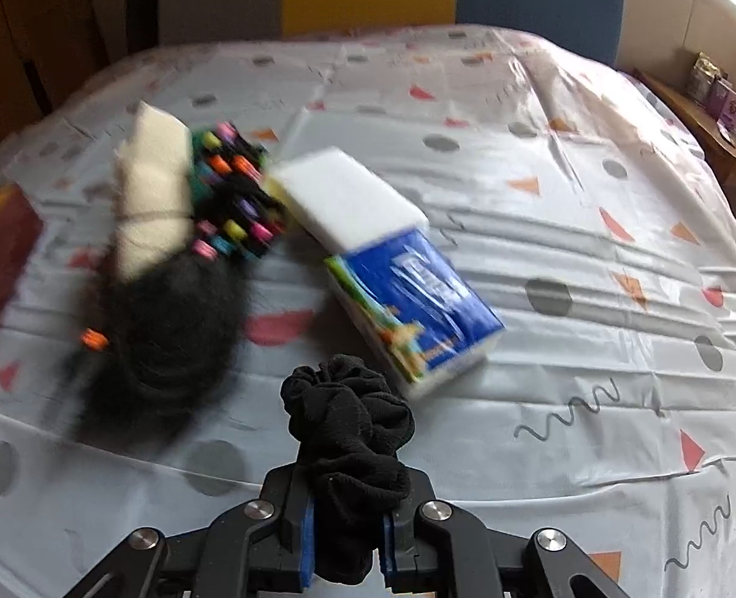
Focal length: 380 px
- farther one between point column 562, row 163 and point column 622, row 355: Point column 562, row 163
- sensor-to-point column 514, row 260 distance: 22 centimetres
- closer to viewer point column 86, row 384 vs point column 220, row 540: Point column 220, row 540
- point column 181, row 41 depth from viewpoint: 72 centimetres
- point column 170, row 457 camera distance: 14 centimetres
